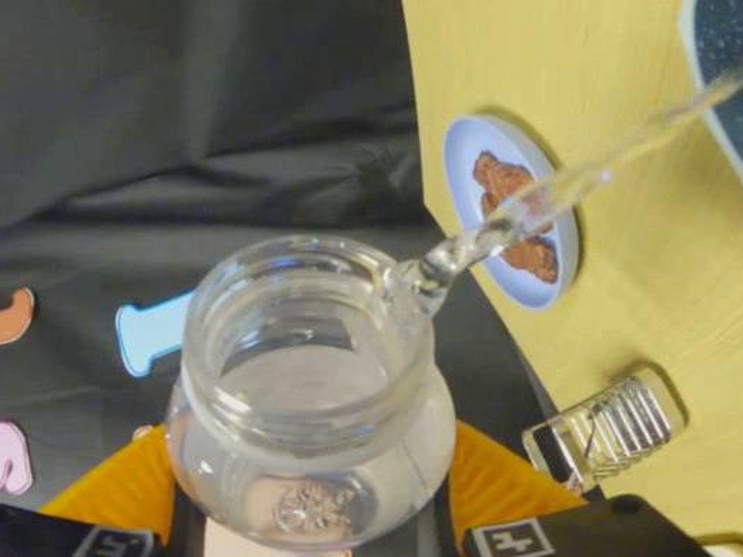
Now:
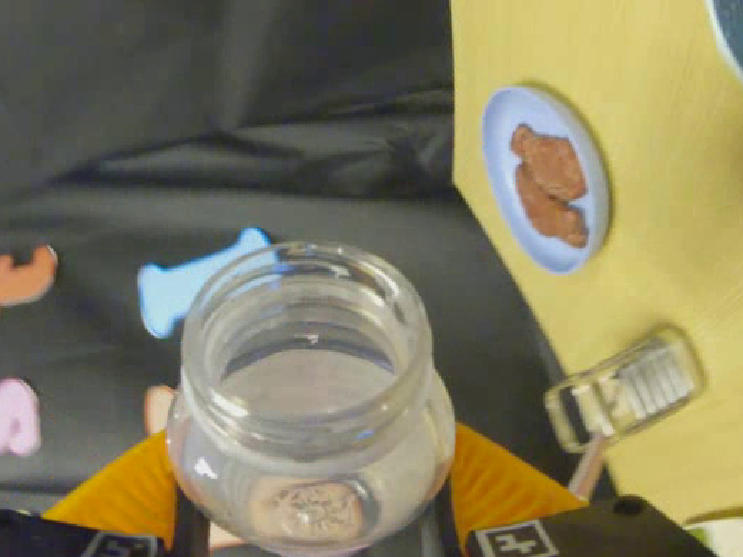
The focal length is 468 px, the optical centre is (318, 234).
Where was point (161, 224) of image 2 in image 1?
[134, 262]
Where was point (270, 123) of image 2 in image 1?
[237, 151]
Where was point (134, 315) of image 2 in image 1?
[114, 356]
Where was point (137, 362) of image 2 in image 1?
[120, 403]
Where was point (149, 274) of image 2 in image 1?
[125, 314]
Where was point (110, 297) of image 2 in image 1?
[89, 338]
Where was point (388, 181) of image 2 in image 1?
[358, 207]
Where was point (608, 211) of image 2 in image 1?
[578, 245]
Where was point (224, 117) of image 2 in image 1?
[191, 147]
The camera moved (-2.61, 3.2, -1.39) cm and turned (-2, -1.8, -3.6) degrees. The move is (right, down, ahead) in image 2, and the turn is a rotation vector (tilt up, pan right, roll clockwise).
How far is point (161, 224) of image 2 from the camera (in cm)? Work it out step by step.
Same point in image 1: (134, 262)
Lens distortion: too large to triangulate
Depth by eye ≈ 97.9 cm
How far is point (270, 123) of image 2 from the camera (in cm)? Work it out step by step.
Same point in image 1: (237, 151)
Lens distortion: too large to triangulate
Depth by eye ≈ 106.6 cm
